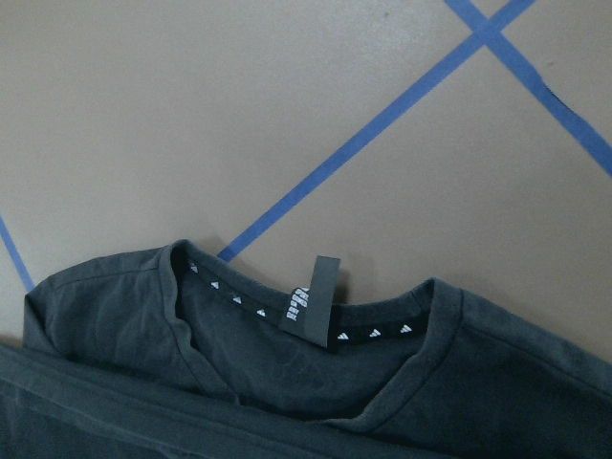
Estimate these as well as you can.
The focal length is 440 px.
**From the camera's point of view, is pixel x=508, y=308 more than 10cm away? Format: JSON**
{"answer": true}

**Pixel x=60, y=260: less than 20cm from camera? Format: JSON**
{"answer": false}

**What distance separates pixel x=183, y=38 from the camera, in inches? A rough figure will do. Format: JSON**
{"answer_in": 13}

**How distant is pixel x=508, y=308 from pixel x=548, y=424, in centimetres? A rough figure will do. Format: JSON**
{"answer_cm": 6}

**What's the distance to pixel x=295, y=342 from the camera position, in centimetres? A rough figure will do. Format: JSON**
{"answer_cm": 28}

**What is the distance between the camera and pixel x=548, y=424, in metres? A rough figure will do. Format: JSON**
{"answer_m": 0.22}

